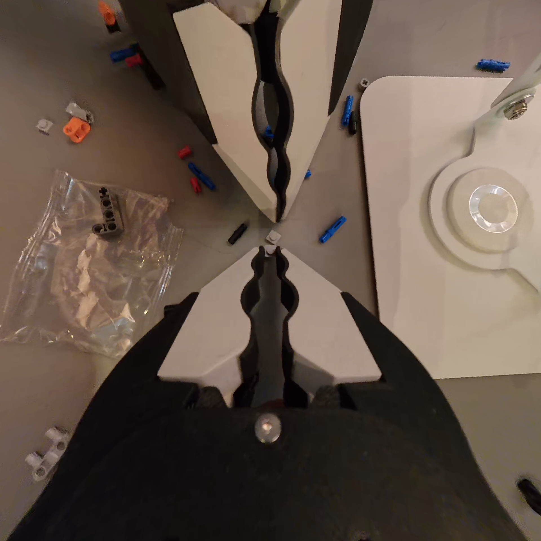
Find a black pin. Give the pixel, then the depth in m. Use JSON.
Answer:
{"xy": [237, 233], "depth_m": 0.156}

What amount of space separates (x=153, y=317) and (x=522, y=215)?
0.266 meters

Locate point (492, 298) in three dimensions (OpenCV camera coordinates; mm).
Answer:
(157, 20, 161)

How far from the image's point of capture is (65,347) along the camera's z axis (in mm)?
143

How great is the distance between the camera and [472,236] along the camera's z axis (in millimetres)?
157

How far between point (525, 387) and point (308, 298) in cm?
18.7

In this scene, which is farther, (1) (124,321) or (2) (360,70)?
(2) (360,70)

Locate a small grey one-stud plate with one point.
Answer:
[270,251]

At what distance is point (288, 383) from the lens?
148 mm

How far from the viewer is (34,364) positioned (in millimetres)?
140

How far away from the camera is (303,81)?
0.098m

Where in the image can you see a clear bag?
[88, 278]

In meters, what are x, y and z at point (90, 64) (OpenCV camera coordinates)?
(-0.134, -0.154, 0.169)

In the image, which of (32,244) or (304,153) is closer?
(304,153)

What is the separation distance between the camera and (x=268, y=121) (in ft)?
0.490

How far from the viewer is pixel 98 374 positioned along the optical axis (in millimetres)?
142

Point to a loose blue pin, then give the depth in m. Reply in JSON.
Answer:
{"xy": [332, 230], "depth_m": 0.160}

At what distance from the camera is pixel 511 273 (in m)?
0.163

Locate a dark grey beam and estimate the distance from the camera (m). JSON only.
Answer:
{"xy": [108, 213], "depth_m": 0.152}

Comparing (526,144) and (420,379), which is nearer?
(420,379)

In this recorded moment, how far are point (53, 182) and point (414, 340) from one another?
0.270m

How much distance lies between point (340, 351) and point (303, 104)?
0.107m
